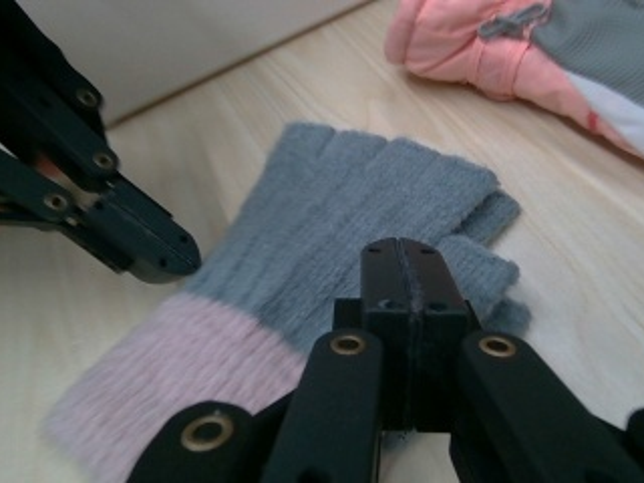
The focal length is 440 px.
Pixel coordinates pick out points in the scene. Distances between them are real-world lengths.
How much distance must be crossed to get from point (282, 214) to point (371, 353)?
11.2 centimetres

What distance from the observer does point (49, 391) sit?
6.81 inches

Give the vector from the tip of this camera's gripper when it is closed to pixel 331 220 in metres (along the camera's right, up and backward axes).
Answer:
(-0.013, 0.014, -0.054)

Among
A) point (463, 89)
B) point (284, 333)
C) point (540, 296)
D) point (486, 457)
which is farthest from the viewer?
point (463, 89)

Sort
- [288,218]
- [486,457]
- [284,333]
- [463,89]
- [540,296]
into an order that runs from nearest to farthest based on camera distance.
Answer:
[486,457] < [284,333] < [540,296] < [288,218] < [463,89]

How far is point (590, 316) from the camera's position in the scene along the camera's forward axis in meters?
0.139

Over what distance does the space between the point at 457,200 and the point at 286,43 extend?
0.169m

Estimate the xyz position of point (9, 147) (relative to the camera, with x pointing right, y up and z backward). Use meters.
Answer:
(-0.110, 0.033, -0.162)

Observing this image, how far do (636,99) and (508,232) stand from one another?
67 millimetres

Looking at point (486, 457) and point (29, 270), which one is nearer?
point (486, 457)

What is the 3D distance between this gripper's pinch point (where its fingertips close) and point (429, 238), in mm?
42

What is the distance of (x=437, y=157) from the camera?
0.169 m

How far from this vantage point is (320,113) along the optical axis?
22.5 centimetres

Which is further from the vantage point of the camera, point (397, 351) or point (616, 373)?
point (616, 373)

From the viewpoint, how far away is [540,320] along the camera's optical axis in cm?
14.2

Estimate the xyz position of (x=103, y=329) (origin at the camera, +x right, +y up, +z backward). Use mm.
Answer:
(-88, -35, -183)

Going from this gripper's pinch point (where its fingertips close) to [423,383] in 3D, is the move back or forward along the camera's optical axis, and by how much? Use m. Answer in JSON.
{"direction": "back", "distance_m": 0.035}

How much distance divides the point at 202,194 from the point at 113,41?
0.103 meters

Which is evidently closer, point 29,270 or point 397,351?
point 397,351

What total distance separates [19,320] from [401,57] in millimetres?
205

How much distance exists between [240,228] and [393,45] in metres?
0.108

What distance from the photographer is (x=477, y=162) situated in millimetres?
184

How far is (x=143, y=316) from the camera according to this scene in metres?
0.182

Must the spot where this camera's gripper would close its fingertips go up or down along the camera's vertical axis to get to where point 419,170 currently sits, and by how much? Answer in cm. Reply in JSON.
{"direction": "up", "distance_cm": 3.4}

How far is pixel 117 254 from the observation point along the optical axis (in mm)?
157

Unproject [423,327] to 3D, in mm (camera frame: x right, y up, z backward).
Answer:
(18, -15, -74)

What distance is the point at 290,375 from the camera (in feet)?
0.366
